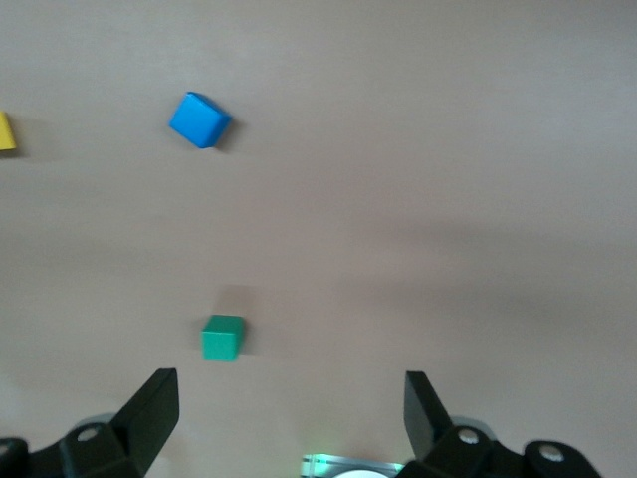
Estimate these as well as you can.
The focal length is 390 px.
Moving straight along its axis, the tool tip reaches the level of the small bright blue cube seen at (200, 119) after 12.6 inches.
Moving straight along its axis, the tool tip reaches the level of the green cube seen at (222, 334) after 15.1 inches.
In this image, the green cube seen at (222, 334) sits on the gripper's left.
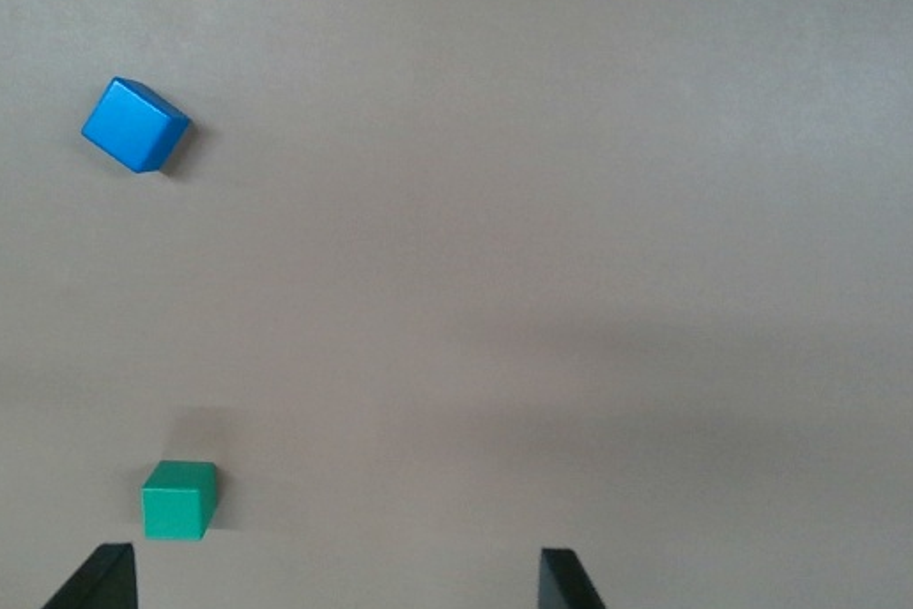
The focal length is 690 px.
Moving straight along its axis, the tool tip reaches the level of the small bright blue cube seen at (135, 126) after 13.6 inches.
Moving straight along its axis, the tool tip reaches the level of the green cube seen at (179, 491) after 15.6 inches.
In this image, the small bright blue cube seen at (135, 126) sits on the gripper's left.
